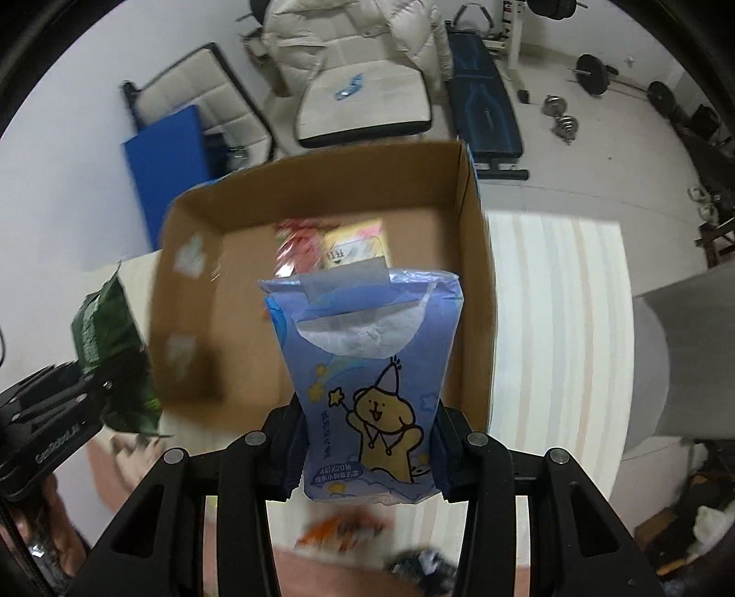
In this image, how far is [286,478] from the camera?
6.6cm

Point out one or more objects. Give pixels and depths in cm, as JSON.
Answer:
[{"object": "orange snack bag", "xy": [342, 533], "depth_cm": 28.0}, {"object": "blue tissue pack", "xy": [367, 368], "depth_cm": 8.6}]

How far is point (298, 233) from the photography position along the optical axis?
331mm

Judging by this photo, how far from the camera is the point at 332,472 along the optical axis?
3.68 inches

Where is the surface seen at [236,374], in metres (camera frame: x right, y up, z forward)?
(-0.165, -0.081, 0.333)

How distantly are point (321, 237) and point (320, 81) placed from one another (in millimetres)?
864

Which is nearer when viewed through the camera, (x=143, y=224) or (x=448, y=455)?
(x=448, y=455)

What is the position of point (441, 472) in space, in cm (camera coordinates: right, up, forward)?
(2.4, -5.0, 7.6)

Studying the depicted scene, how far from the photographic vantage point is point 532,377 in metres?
0.262

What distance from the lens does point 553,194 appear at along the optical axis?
36.19 inches

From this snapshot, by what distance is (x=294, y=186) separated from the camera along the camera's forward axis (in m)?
0.273

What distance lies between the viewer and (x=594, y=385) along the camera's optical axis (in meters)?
0.239

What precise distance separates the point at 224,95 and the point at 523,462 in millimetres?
969

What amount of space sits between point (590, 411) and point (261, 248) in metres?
0.454

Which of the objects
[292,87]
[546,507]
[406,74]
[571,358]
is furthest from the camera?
[292,87]

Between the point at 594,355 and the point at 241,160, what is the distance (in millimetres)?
1006

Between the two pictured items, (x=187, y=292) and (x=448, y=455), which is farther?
(x=187, y=292)

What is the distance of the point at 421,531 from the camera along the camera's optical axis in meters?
0.263
